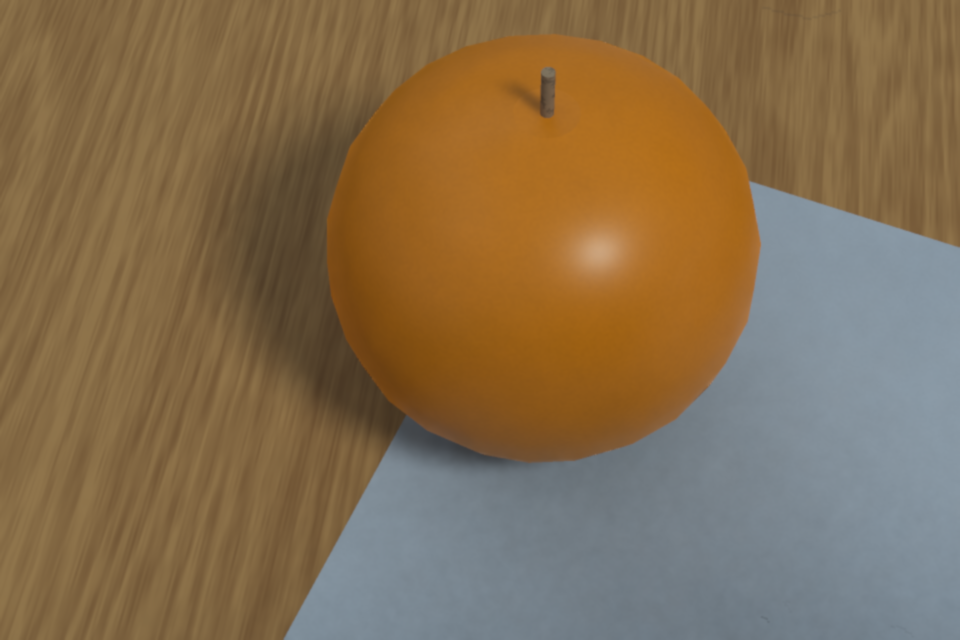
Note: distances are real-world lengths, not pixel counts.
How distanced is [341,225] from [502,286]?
0.125 feet

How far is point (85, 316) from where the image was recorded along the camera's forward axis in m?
0.385

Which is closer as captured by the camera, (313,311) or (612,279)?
(612,279)

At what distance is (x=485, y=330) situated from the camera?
12.20 inches

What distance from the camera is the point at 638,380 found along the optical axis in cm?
31.7

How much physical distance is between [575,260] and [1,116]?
0.175 m

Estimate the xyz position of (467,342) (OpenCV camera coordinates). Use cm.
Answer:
(-0.2, 0.4, 31.2)

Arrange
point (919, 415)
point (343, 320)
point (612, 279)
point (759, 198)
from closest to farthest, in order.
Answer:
point (612, 279)
point (343, 320)
point (919, 415)
point (759, 198)

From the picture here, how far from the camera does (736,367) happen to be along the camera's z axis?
376mm

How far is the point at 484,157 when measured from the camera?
312 mm

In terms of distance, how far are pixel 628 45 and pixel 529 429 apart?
0.142 meters

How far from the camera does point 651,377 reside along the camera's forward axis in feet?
1.044

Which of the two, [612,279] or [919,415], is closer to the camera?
[612,279]

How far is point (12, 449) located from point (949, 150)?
8.58 inches

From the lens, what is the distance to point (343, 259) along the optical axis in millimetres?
328

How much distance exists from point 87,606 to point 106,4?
165 millimetres

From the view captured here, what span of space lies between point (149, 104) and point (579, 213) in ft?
0.499

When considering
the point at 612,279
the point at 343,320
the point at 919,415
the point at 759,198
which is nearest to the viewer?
the point at 612,279

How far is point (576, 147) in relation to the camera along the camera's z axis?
31.1cm

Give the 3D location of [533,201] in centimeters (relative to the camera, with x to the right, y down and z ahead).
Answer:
(0.9, -2.0, 30.7)

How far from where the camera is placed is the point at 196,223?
40.0 cm

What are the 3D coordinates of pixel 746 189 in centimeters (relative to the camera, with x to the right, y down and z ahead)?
(4.9, -2.4, 33.2)

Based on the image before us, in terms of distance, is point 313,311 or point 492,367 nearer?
point 492,367
